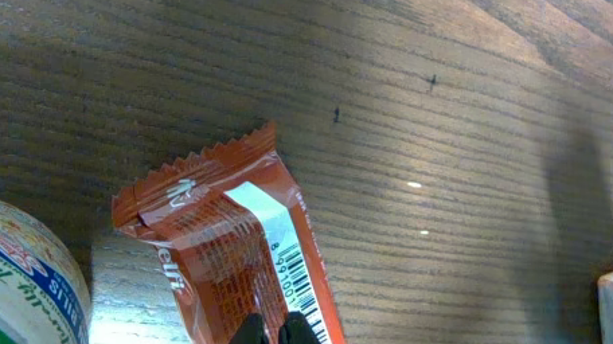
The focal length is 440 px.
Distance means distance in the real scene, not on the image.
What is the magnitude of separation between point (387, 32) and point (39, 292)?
0.395ft

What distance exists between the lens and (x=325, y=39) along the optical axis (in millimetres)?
134

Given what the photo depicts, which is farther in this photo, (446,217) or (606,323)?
(606,323)

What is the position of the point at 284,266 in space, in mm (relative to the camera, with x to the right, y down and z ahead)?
(-6, 26, 119)

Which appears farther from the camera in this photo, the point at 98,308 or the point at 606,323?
the point at 606,323

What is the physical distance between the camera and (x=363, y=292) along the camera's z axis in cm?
14.9

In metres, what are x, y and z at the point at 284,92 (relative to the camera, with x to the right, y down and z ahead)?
(-0.007, -0.024, 0.130)

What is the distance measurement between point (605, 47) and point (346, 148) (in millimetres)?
125

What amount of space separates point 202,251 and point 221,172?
0.070ft

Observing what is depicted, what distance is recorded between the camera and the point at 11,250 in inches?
3.23

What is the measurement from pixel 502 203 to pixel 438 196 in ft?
0.100

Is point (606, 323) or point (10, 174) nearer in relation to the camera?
point (10, 174)

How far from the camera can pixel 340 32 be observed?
0.136 meters

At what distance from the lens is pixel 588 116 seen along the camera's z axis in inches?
7.34

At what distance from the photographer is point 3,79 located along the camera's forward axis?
9.9 centimetres

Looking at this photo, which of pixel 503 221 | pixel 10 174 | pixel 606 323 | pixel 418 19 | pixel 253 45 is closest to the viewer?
pixel 10 174

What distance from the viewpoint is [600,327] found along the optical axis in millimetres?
204

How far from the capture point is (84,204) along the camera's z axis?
10.9cm

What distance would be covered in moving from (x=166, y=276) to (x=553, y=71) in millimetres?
160

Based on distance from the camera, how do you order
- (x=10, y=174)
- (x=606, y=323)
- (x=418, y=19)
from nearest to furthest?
(x=10, y=174) < (x=418, y=19) < (x=606, y=323)

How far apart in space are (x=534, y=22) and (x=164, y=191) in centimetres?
14.7

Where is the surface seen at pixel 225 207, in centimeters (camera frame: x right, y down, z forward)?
(-2.2, 0.9, 11.3)

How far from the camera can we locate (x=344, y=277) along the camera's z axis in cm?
14.5
